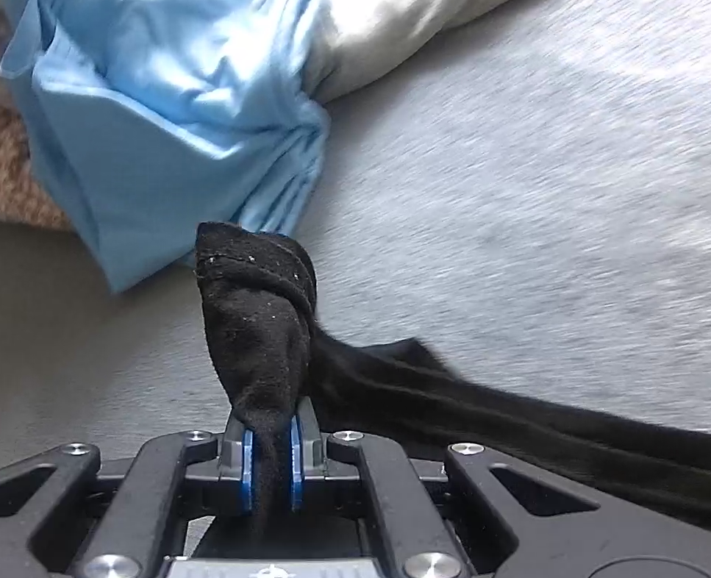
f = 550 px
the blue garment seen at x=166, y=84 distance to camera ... 28.4 centimeters
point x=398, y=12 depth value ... 31.1 centimeters
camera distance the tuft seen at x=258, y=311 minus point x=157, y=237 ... -15.6 centimeters
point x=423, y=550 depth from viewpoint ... 6.5 centimeters
